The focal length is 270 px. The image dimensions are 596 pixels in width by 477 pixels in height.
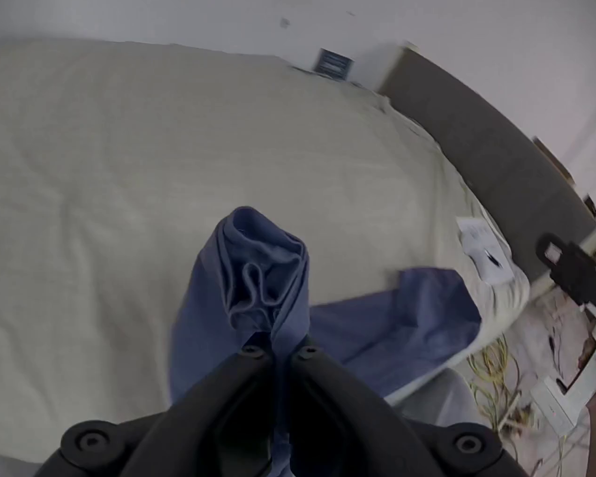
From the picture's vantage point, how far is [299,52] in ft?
3.389

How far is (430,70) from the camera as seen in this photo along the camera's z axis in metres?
0.875

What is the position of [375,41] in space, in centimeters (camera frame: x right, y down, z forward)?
(40.8, -97.9, 106.0)

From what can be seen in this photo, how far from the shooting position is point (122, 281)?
26.6 cm

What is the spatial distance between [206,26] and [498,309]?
140.1 centimetres

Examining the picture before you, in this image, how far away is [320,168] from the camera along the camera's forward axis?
570 millimetres

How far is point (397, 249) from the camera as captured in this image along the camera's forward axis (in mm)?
513

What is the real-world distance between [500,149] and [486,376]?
1059 mm

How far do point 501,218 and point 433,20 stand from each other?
1.150 meters

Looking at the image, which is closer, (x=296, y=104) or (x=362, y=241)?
(x=362, y=241)

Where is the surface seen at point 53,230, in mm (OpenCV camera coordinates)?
(-318, -3, 248)

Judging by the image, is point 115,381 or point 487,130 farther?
point 487,130

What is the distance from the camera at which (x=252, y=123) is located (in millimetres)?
579

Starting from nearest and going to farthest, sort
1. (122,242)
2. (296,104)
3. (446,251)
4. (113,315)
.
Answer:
(113,315), (122,242), (446,251), (296,104)

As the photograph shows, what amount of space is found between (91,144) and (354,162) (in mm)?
589

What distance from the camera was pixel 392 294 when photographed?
42.8 cm

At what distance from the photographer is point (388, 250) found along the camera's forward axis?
49.9cm

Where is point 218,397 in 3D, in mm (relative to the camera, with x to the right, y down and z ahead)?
(-22, 46, 65)

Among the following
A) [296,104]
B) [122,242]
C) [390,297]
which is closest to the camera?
[122,242]

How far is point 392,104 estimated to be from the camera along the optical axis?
106.9 cm

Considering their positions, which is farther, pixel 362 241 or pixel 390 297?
pixel 362 241

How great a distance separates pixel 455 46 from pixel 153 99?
165.8cm

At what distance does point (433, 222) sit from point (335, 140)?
0.339 metres
